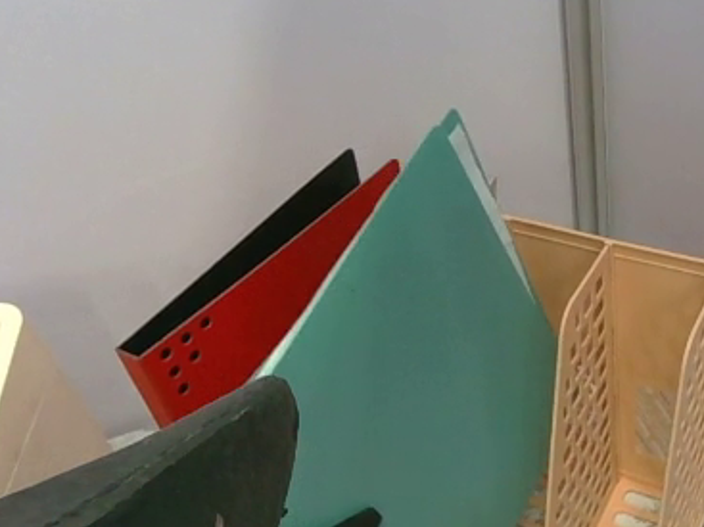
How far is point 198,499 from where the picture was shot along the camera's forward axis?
0.113m

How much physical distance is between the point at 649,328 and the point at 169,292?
463 mm

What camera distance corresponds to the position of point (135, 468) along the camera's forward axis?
105 millimetres

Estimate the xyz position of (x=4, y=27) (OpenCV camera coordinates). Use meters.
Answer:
(-0.245, -0.171, 0.677)

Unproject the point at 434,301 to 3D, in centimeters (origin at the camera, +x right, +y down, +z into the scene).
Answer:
(4.6, 2.1, 45.6)

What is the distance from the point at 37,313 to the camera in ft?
2.696

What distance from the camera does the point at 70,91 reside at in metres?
0.709

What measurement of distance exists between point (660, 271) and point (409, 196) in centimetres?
21.3

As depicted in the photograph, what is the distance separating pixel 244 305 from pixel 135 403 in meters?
0.412

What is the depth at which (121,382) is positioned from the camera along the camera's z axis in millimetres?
884

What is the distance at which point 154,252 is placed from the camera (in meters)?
0.805

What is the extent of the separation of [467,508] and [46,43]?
0.465 meters

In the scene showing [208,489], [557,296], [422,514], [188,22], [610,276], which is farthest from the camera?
[188,22]

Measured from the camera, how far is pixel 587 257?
21.86 inches

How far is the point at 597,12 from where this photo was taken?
0.707m

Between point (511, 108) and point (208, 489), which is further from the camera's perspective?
point (511, 108)

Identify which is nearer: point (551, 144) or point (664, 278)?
point (664, 278)

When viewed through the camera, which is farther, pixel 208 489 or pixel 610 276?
pixel 610 276

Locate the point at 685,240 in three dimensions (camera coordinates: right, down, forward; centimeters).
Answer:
(27.8, -2.0, 65.7)

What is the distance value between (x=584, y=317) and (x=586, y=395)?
74mm

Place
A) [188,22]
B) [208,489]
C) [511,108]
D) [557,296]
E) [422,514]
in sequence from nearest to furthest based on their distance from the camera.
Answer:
[208,489] < [422,514] < [557,296] < [188,22] < [511,108]

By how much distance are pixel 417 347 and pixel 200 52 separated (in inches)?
14.37

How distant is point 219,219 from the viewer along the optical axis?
79.8cm
